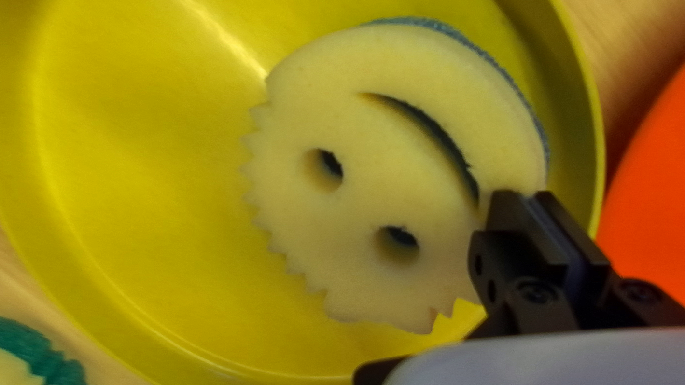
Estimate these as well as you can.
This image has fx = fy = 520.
From this vantage point, how far off is the surface at (543,349) (millimetres)? Number only.
Answer: 77
Tell me how far it is between the surface at (562,130) and the surface at (488,335). [millimetres] Number only.
Answer: 115
From the camera, how far is the surface at (665,99) (millimetres)? Number only.
Answer: 177
